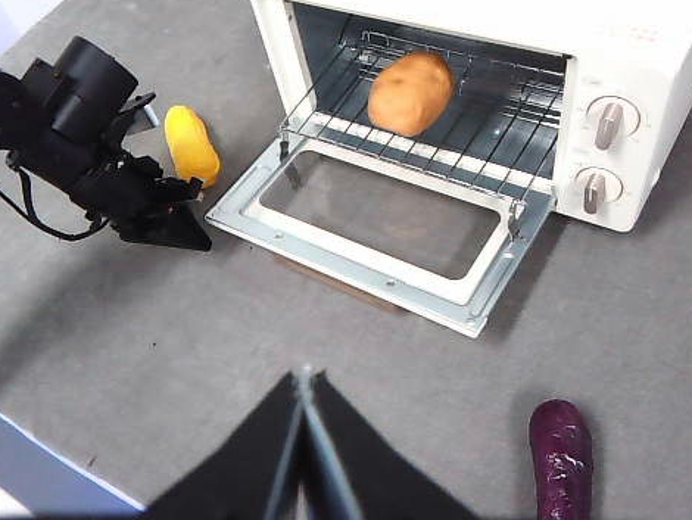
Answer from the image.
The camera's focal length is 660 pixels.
From where the camera stands, is the cream-white oven at (651,40) or the orange-brown potato at (410,92) closer? the cream-white oven
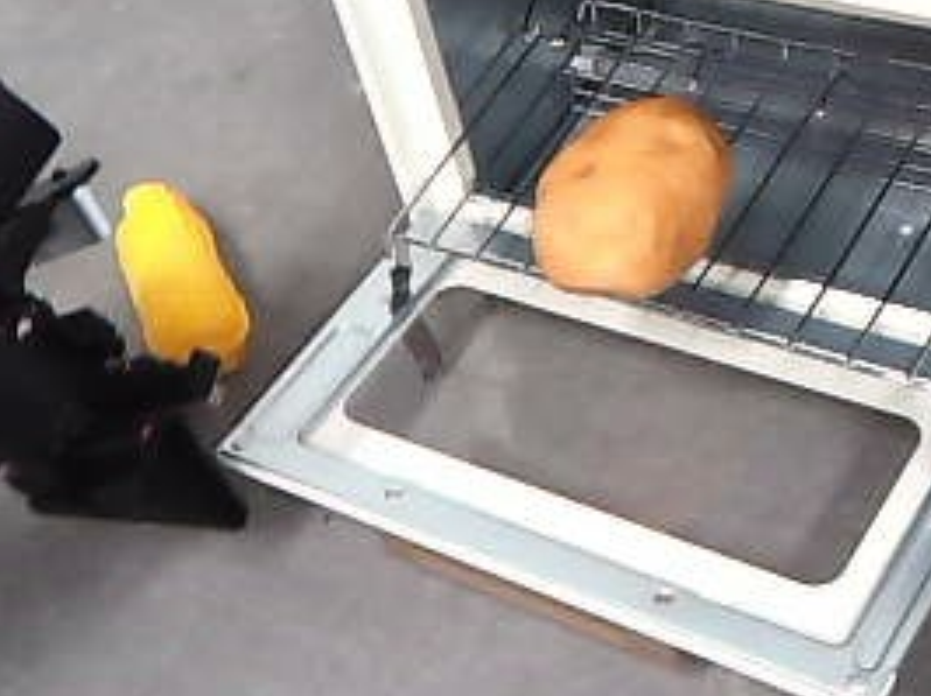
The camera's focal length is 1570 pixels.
From where the camera stands, is the potato at (635,190) or the yellow-orange ridged vegetable at (180,278) closer? the potato
